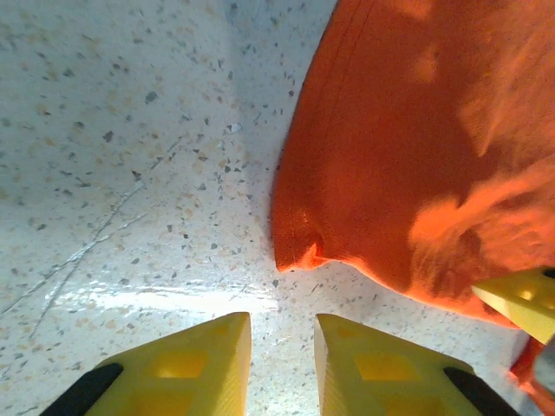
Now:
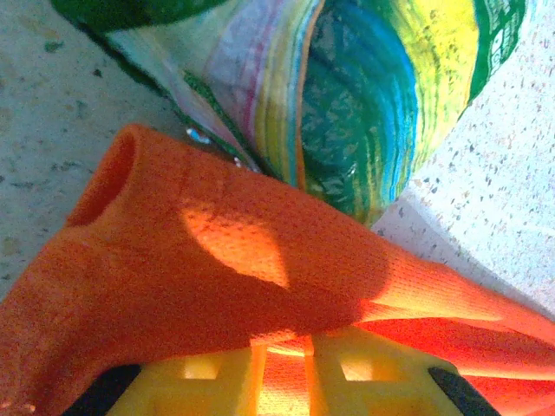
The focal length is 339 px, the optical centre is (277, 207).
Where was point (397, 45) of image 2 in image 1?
out of view
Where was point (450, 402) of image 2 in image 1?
on the gripper
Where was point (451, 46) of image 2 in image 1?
out of view
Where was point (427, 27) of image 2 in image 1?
out of view
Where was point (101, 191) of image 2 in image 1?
moved
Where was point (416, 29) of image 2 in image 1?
out of view
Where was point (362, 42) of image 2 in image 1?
out of view
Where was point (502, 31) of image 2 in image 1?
out of view
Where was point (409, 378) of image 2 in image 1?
on the gripper
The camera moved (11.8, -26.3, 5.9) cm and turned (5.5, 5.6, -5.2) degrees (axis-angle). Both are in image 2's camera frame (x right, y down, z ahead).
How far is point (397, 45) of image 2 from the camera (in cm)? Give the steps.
Same point in image 1: out of view, so can't triangulate
Depth by eye ≈ 6.1 cm
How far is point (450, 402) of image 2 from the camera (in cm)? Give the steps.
Same point in image 1: it moves with the camera, so can't triangulate
Depth by eye ≈ 5.3 cm
